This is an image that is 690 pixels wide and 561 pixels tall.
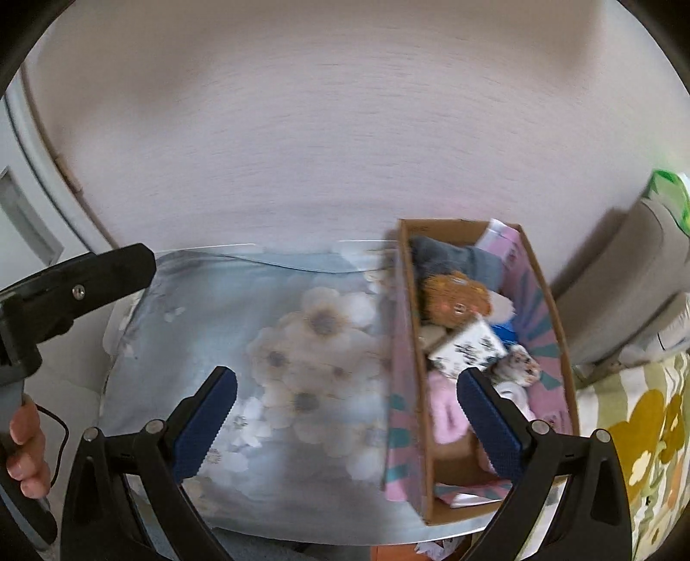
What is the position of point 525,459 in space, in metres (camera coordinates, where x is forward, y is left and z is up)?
(0.053, -0.053, -0.049)

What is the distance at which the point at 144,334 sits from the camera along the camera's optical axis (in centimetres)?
33.6

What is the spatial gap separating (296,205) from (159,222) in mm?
234

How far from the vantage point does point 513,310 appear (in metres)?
0.296

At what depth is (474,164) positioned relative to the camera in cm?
25.1

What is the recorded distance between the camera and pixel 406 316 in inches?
9.59

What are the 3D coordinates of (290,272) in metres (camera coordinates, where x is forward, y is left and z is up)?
(0.386, 0.081, 0.031)

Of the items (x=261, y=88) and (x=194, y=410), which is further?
(x=261, y=88)

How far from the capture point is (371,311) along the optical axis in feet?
1.129

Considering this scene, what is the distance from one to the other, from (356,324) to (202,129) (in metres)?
0.303

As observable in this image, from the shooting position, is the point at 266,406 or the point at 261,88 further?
the point at 266,406

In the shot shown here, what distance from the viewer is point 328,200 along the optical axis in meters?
0.316

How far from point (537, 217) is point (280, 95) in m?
0.367

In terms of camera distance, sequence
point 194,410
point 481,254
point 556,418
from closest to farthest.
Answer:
point 194,410, point 556,418, point 481,254

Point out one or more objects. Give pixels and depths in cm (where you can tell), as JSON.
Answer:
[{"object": "patterned tissue pack", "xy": [467, 349], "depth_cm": 21.8}, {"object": "grey sofa", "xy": [625, 292]}, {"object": "fuzzy orange plush", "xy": [457, 300], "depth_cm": 23.2}, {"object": "long cardboard box", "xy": [413, 388], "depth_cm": 20.3}, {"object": "grey folded cloth", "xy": [452, 259], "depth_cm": 27.1}]

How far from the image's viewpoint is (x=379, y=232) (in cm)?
35.9

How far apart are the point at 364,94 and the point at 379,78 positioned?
0.023m

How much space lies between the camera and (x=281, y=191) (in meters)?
0.304
